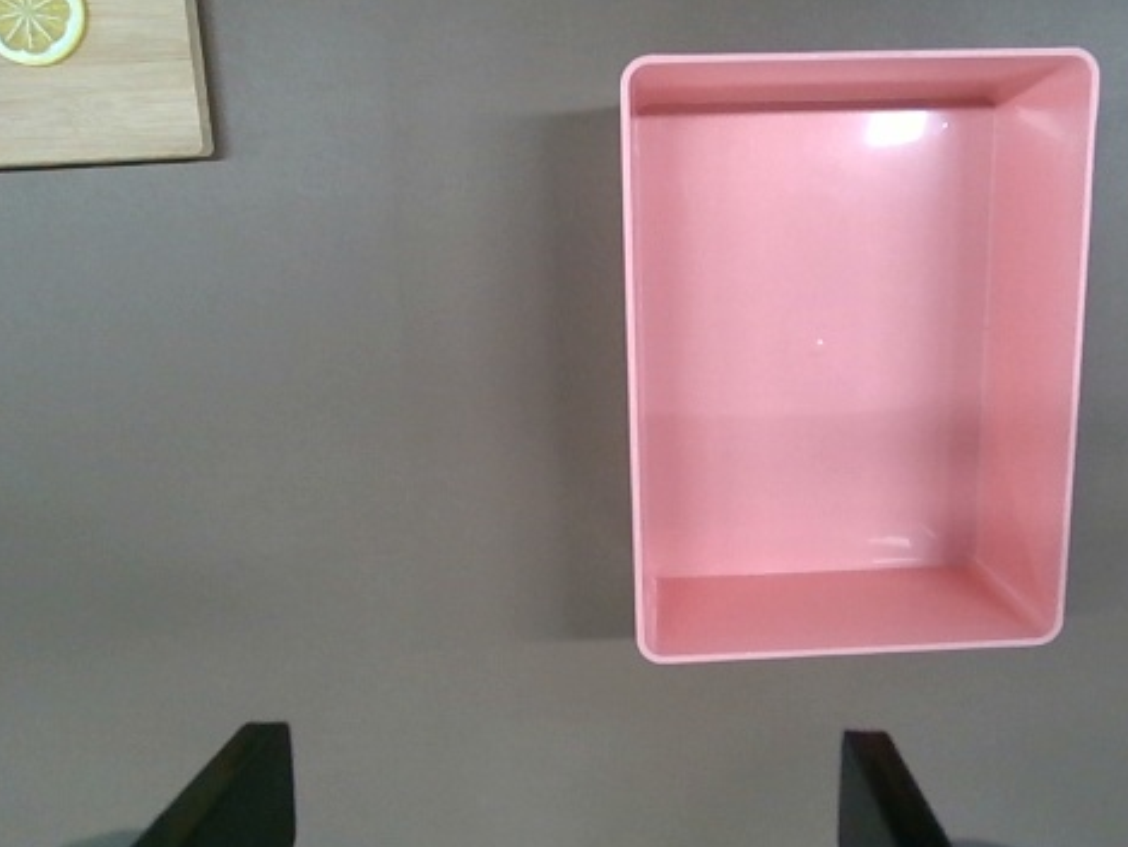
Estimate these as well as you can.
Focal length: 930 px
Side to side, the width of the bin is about 0.259 m.
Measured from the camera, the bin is 0.527 m away.
